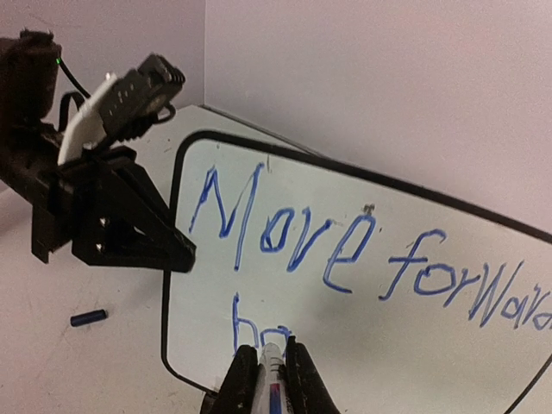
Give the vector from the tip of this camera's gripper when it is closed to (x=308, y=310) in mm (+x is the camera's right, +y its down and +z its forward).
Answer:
(23, 14, 87)

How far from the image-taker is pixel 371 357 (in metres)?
0.18

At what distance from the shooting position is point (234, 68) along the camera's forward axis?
666mm

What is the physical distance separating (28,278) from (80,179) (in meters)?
0.28

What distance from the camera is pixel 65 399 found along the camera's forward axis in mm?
204

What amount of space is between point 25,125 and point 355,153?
54.2 cm

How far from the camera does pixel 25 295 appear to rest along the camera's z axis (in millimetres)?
281

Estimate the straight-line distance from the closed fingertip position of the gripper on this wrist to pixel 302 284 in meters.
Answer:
0.09

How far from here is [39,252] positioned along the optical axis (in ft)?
0.51

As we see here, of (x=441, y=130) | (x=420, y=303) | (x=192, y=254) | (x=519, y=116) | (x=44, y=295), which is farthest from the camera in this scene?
(x=441, y=130)

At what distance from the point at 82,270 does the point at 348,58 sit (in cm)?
54.6

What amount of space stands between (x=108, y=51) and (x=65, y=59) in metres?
0.10

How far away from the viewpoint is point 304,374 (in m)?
0.07

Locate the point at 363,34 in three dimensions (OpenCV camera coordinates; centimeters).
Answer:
(16.4, -30.5, 44.0)

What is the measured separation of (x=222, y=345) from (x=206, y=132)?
6.02 inches

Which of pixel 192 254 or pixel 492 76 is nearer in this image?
pixel 192 254

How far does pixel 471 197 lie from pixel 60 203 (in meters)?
0.57

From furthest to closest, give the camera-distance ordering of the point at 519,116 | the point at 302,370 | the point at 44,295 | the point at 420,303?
the point at 519,116
the point at 44,295
the point at 420,303
the point at 302,370

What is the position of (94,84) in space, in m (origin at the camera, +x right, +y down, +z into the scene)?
(-0.369, -0.261, 0.515)

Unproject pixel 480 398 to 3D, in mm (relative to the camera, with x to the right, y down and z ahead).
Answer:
(168, 151, 161)

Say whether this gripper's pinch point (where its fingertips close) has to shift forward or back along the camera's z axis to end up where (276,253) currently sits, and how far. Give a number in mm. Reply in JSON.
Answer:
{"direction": "forward", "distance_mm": 84}

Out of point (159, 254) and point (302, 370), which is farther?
point (159, 254)

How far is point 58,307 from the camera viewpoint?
0.28 metres

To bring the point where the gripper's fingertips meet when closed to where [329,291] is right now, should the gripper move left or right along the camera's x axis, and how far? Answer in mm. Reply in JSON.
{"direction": "right", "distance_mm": 35}

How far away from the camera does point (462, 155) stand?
1.409 ft

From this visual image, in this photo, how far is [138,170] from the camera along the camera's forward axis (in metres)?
0.20
